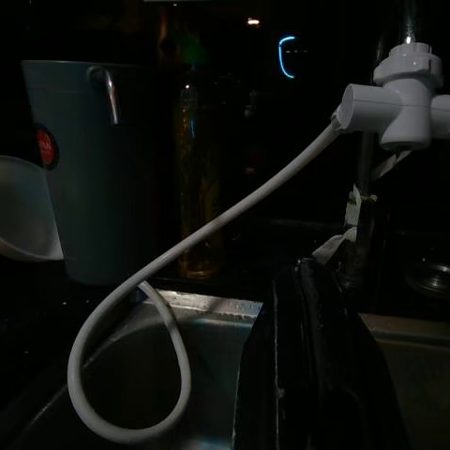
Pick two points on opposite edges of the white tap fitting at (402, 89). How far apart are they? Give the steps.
Actual span ~ 6.2 cm
Opposite edges: (397, 46), (409, 149)
Apparent span = sqrt((409 - 397)**2 + (149 - 46)**2) = 104 px
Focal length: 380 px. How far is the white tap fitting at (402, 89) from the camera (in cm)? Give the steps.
Depth = focal length * actual span / apparent span = 380 * 6.2 / 104 = 22.7 cm
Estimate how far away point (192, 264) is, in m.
0.447
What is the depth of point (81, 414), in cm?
28.3
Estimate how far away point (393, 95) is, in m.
0.221
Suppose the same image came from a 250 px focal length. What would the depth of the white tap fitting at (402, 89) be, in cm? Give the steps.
Depth = focal length * actual span / apparent span = 250 * 6.2 / 104 = 14.9 cm
